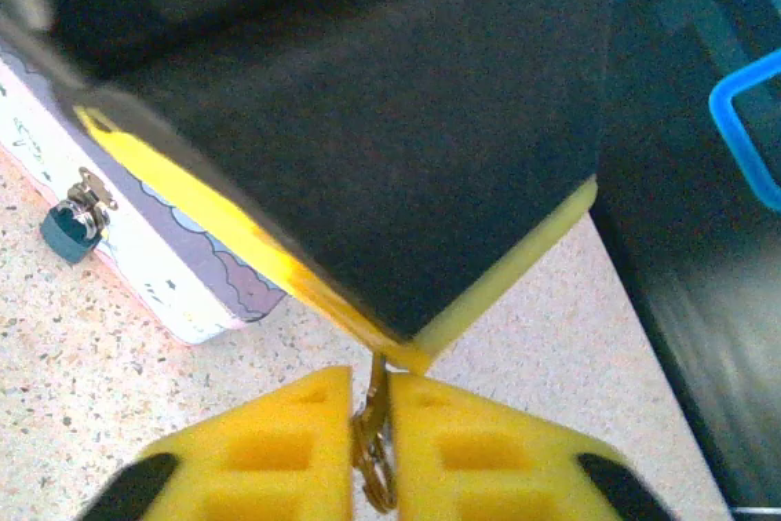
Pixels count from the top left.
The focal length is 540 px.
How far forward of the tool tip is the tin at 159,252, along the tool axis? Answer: 12.6 cm.
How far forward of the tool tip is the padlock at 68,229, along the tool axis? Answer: 14.5 cm.
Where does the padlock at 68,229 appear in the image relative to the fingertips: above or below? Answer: Above.
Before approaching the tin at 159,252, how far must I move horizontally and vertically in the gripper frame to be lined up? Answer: 9.0 cm to the left and 5.1 cm down.
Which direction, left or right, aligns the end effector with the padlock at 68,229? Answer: Left.
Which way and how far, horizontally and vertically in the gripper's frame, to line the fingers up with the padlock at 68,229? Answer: 13.9 cm to the left and 5.0 cm down.
